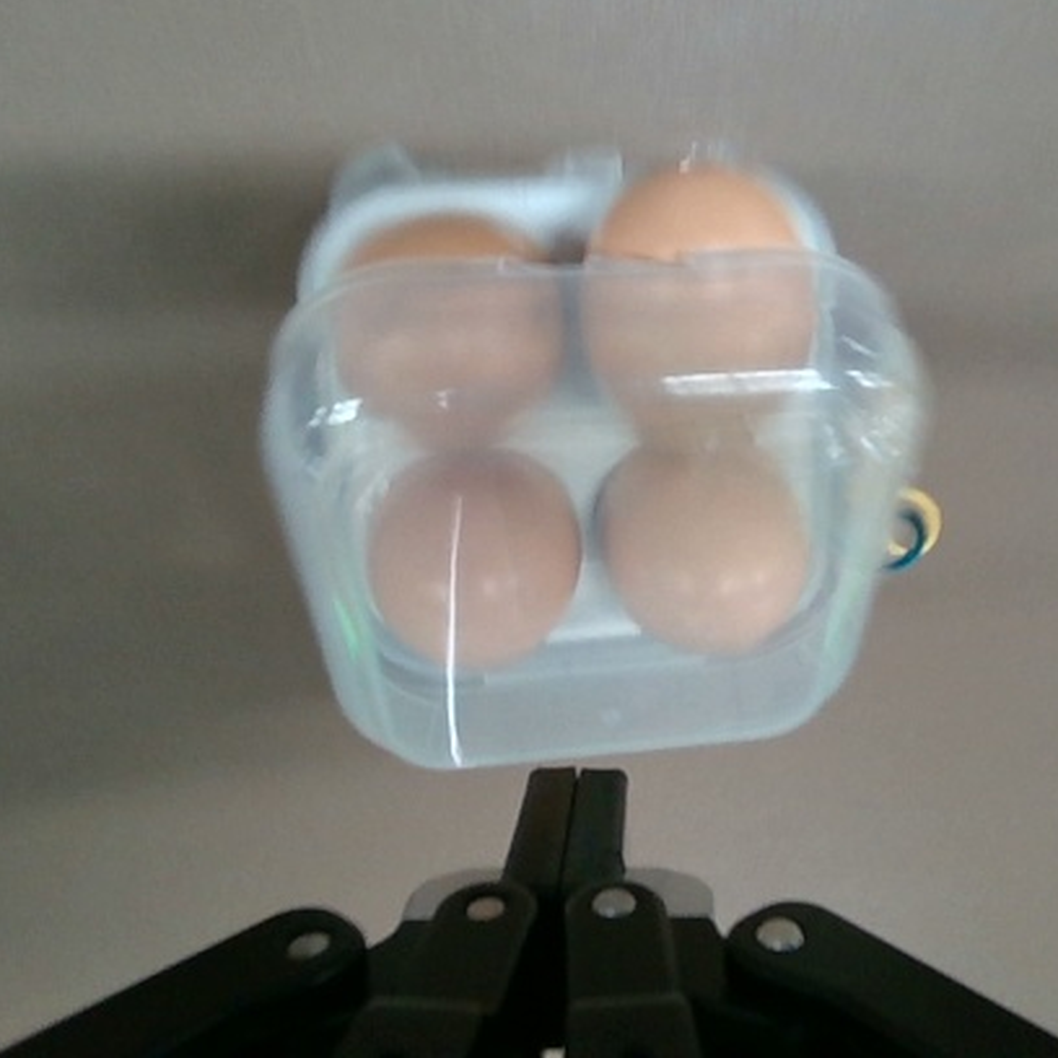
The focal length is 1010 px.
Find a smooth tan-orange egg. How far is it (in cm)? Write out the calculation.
Location: (452, 346)
Endpoints: (447, 213), (447, 444)
Size in the image = 444 - 213 = 231 px
Physical size ~ 4.2 cm
Distance = focal length * physical size / size in the image = 1010 * 4.2 / 231 = 18.4 cm
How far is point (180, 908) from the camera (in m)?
0.268
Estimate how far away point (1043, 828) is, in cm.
30.4
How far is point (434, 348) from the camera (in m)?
0.171
